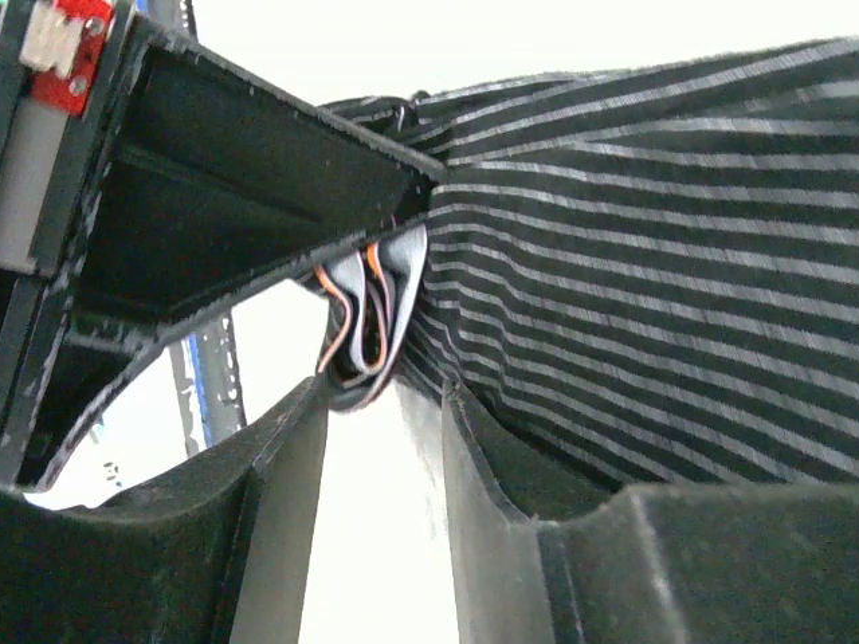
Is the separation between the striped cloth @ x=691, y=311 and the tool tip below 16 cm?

yes

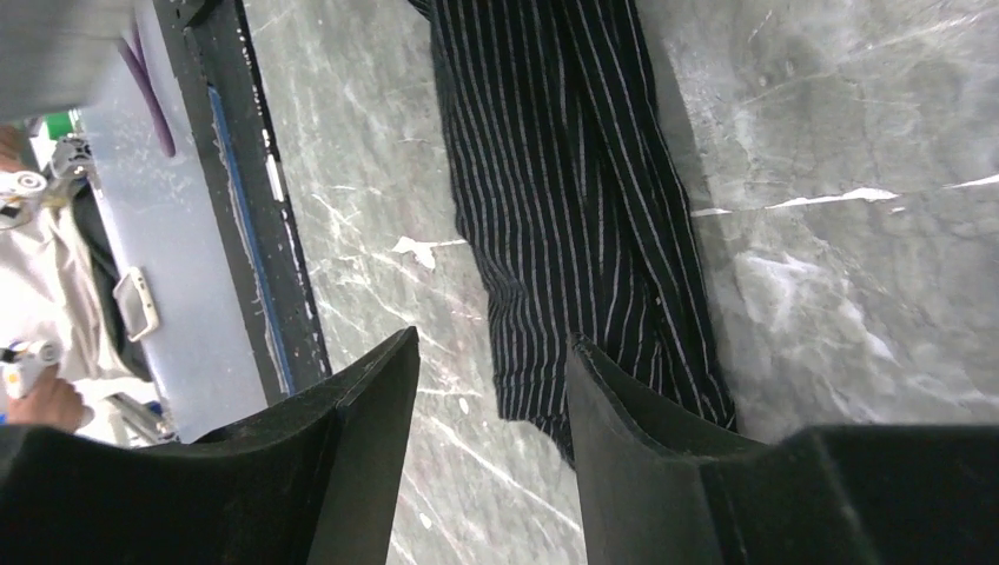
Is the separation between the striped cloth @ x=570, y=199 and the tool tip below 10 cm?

yes

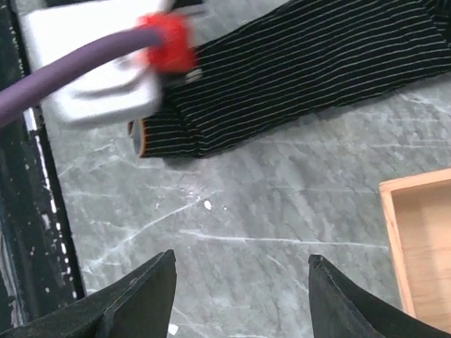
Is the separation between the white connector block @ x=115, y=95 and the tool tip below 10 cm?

yes

